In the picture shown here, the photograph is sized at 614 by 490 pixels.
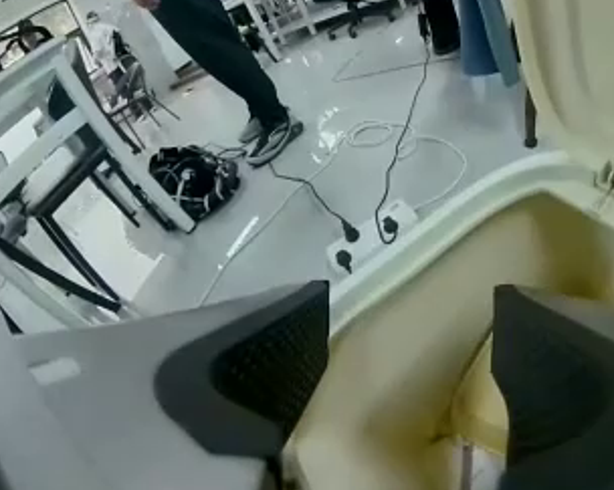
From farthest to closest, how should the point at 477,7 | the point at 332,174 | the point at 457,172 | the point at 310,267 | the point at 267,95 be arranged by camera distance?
the point at 267,95, the point at 332,174, the point at 310,267, the point at 457,172, the point at 477,7

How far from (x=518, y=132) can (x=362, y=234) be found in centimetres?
54.9

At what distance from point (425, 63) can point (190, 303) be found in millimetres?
1455

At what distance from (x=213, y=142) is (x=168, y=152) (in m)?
0.645

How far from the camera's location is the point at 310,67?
2.178 metres

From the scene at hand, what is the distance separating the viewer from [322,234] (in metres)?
0.933

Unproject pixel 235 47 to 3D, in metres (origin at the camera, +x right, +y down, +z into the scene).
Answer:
(-0.361, -0.805, 1.174)

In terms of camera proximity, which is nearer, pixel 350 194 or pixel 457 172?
pixel 457 172

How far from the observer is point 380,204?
86.0 cm

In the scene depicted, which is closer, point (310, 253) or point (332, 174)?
point (310, 253)

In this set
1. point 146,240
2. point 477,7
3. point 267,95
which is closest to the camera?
point 477,7

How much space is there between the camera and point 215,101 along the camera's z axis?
112.26 inches

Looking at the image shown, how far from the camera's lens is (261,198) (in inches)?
48.49

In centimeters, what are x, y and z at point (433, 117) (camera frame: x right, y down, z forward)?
(43.7, -44.3, 95.8)

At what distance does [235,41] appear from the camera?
1163 millimetres

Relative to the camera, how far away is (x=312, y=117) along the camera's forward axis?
1487mm

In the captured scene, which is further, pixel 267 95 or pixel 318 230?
pixel 267 95

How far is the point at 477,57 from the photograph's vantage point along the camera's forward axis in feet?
1.735

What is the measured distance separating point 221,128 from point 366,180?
1.570m

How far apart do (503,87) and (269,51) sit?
3.078 metres

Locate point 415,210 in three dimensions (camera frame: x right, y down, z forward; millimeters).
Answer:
(277, -81, 771)

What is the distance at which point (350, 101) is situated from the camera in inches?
54.80

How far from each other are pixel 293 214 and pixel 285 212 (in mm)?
42
